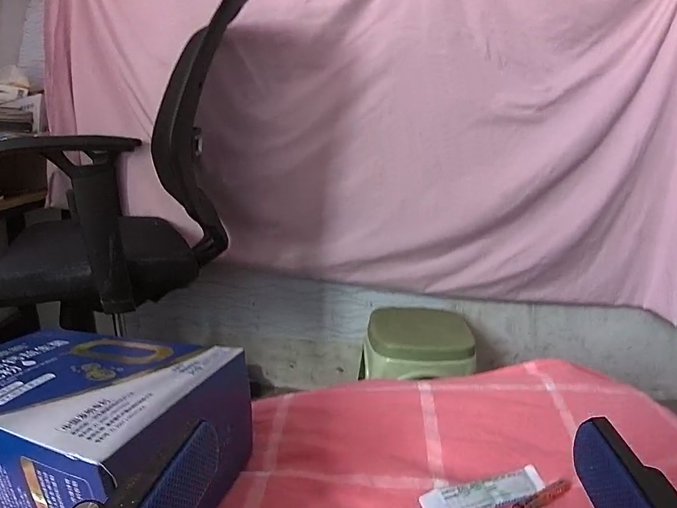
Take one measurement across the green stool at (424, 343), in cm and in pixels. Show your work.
Physical span: about 24.3 cm
Endpoints: (363, 343), (475, 343)
Span in pixels = 475 - 363 = 112 px
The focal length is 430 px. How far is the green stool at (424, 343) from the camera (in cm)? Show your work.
Distance from the camera = focal length * physical span / span in pixels = 430 * 24.3 / 112 = 93.3 cm
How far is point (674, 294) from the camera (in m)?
1.013
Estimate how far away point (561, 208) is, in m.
0.990
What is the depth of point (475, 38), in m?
0.871
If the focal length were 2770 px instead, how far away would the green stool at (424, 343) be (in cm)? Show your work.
Distance from the camera = focal length * physical span / span in pixels = 2770 * 24.3 / 112 = 601.0 cm
